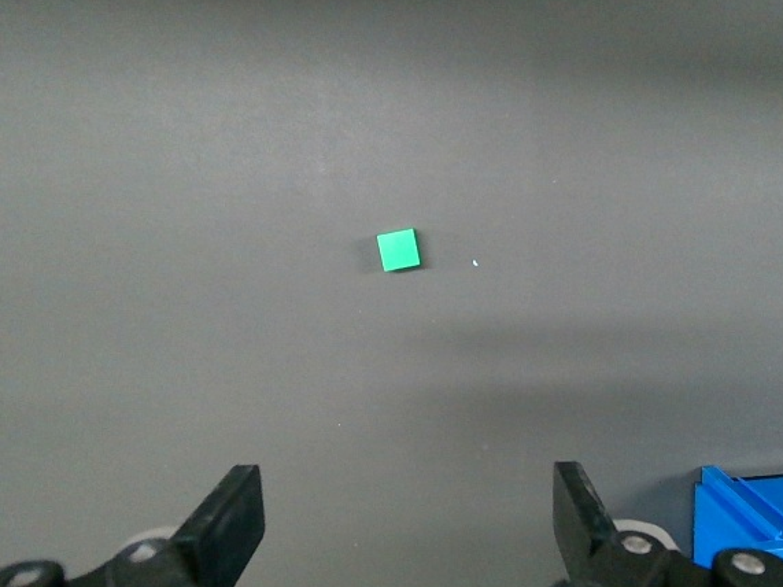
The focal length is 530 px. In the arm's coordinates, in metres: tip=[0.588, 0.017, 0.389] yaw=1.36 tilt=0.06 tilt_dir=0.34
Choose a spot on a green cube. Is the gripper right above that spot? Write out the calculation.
Green cube: at (398, 246)
Spot straight below the gripper: (421, 308)
Gap right in the image ≈ -0.021 m
Gap up in the image ≈ 0.065 m
Image right, in the arm's axes = (cos(yaw), sin(yaw)) = (cos(1.36), sin(1.36)) = (0.209, 0.978)
Image up, in the arm's axes = (-sin(yaw), cos(yaw)) = (-0.978, 0.209)
Move = gap right × image right + gap up × image up = -0.021 × (0.209, 0.978) + 0.065 × (-0.978, 0.209) = (-0.068, -0.007) m
New position = tip + move = (0.588, 0.017) + (-0.068, -0.007) = (0.520, 0.010) m
Distance to move = √((-0.068)² + (-0.007)²) = 0.068 m
Lined up (within 0.02 m)? 0.068 ≥ 0.02, so no
